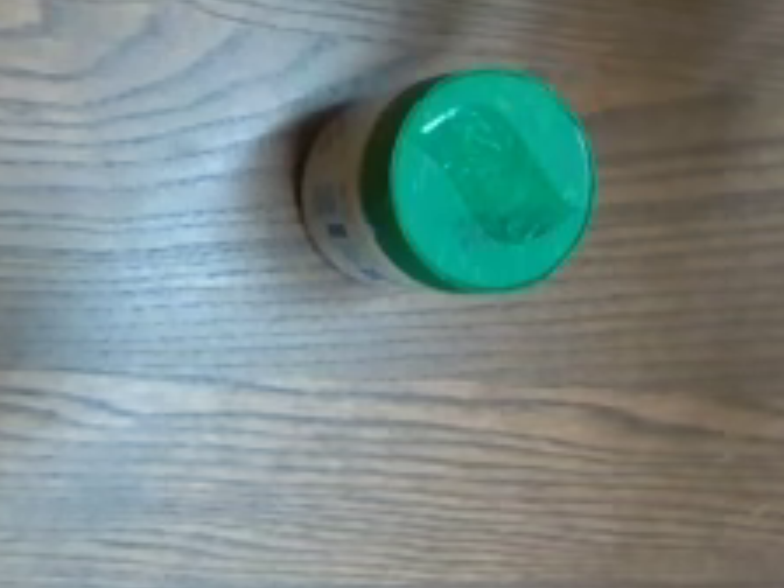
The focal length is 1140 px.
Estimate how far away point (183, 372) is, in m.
0.387
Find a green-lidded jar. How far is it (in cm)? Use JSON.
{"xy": [453, 166], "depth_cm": 32.1}
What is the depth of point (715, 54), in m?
0.446
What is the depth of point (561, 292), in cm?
42.7
